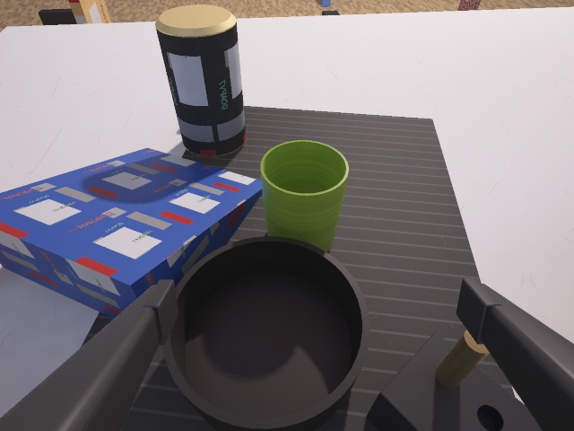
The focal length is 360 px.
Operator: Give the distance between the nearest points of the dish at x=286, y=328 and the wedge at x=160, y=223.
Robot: 0.9 cm
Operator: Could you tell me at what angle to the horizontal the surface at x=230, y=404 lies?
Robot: 0 degrees
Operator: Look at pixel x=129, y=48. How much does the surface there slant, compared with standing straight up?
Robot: 90 degrees
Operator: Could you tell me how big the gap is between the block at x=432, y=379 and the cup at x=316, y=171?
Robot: 9.4 cm
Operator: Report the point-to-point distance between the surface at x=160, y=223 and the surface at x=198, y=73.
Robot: 13.3 cm
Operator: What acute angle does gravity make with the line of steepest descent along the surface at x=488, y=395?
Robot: 90 degrees
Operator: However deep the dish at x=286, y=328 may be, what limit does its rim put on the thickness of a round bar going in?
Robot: 10.5 cm
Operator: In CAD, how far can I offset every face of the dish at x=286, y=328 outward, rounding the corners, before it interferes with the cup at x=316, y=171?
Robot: 0.9 cm
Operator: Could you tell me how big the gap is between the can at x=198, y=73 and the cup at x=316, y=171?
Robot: 9.5 cm
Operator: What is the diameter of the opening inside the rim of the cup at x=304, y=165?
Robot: 5.6 cm
